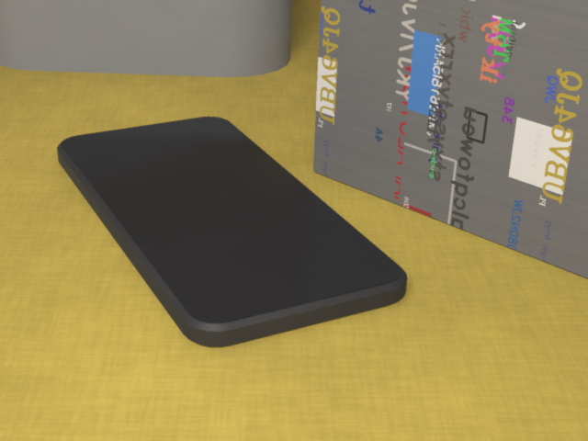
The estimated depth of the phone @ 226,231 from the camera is 33.3 centimetres.
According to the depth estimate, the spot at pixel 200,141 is 40.1 centimetres from the camera.
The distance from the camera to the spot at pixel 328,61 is 37.3 centimetres.
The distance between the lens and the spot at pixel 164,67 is 49.3 centimetres.
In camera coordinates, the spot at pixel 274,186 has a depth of 36.6 centimetres.
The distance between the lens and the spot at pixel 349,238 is 33.2 centimetres.
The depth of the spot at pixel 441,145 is 35.1 centimetres.
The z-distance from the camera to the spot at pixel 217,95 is 47.2 centimetres.
